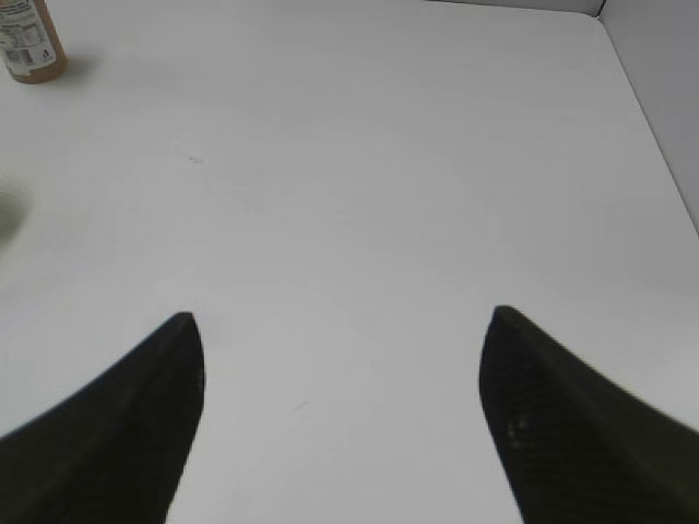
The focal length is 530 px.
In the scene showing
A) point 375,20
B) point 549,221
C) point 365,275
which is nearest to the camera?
point 365,275

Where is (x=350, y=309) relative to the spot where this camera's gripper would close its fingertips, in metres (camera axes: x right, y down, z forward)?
(0.000, 0.020, 0.240)

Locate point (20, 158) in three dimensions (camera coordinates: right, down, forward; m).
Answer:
(-0.262, -0.066, 0.427)

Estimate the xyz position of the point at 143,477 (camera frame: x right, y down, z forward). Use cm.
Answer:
(-3.4, 3.8, 8.7)

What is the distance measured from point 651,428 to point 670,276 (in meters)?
0.371

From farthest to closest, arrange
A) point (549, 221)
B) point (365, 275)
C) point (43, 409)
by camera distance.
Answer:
point (549, 221) → point (365, 275) → point (43, 409)

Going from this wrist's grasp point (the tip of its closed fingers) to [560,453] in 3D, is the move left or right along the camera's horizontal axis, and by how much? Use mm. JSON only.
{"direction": "right", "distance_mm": 34}

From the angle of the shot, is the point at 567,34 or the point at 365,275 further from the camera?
the point at 567,34

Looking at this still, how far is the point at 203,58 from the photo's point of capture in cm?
52.1

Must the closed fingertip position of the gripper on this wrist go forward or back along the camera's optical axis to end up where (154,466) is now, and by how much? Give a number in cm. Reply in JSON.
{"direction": "back", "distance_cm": 2.9}

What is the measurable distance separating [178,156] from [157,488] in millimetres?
378

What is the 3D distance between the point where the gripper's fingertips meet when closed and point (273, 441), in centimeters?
20.9

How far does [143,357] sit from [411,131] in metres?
0.407

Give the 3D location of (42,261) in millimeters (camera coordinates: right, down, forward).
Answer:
(-212, 13, 370)

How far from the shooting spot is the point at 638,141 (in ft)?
1.589

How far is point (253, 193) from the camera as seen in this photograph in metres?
0.419

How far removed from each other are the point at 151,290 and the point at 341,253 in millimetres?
132

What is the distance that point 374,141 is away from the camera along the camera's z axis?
0.465 metres

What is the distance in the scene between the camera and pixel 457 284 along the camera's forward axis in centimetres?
37.8

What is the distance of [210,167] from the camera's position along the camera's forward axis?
433mm

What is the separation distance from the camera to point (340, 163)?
44.6 centimetres

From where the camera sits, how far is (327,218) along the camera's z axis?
408 mm

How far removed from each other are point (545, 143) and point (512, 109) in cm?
5.0

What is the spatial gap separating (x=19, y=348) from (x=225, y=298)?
125 mm

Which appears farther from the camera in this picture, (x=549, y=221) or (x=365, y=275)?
(x=549, y=221)

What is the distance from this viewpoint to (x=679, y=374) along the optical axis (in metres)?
0.346

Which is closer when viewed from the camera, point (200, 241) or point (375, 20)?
point (200, 241)
